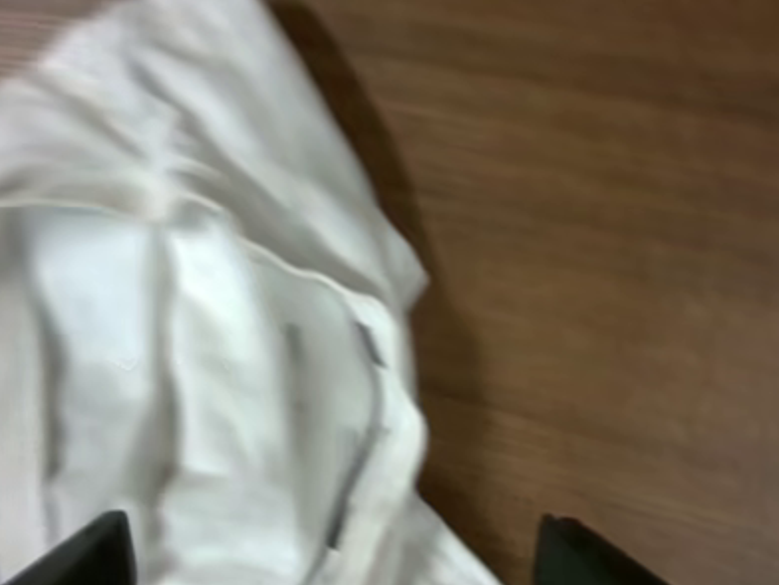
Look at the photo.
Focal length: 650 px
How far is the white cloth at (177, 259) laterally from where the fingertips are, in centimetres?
My estimate is 5.0 centimetres to the left.

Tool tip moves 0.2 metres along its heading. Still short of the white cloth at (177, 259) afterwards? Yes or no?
No.

